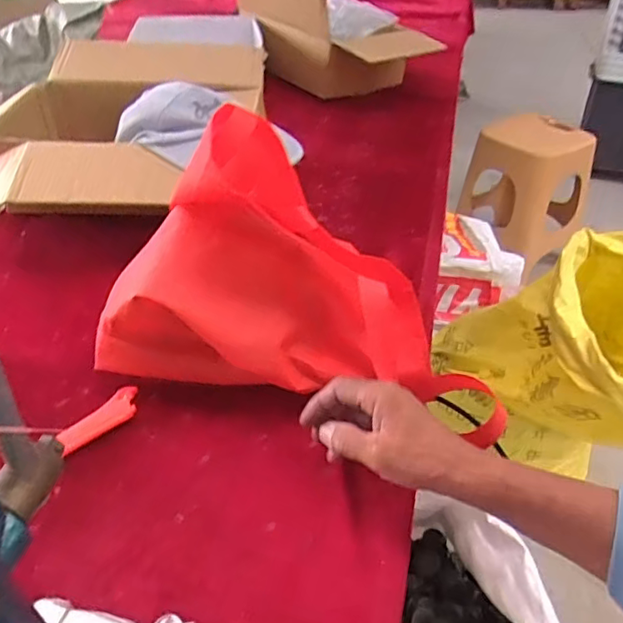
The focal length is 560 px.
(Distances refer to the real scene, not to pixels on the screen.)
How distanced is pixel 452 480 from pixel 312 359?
6.98 inches

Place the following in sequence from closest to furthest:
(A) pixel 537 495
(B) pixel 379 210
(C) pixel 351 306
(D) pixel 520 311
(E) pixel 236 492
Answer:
(A) pixel 537 495 < (E) pixel 236 492 < (C) pixel 351 306 < (B) pixel 379 210 < (D) pixel 520 311

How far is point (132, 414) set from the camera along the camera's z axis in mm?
526

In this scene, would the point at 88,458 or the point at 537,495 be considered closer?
the point at 537,495

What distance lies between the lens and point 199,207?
1.840 feet

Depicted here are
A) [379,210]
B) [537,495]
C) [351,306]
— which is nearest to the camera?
[537,495]

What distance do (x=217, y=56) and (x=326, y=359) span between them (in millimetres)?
715

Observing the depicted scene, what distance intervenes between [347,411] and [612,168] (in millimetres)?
2250

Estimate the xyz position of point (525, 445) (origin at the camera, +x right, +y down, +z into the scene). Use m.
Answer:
(0.420, 0.263, 1.096)

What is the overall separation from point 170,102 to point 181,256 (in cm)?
31.7

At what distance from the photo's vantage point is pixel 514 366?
105.4 cm

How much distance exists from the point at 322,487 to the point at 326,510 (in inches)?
0.92

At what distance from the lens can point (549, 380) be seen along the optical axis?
0.914 metres

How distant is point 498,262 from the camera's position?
1.381 meters

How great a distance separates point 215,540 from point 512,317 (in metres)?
0.774

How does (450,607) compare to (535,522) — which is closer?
(535,522)

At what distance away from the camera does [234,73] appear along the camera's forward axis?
1.019m

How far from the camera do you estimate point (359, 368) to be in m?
0.532

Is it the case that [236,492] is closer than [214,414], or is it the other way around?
[236,492]

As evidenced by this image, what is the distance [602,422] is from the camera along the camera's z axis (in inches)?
34.59

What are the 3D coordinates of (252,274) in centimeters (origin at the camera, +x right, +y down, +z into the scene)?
(-5.7, -3.6, 54.3)

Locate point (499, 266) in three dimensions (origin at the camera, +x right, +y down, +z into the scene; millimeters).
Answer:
(465, -112, 1381)

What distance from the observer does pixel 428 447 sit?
16.22 inches
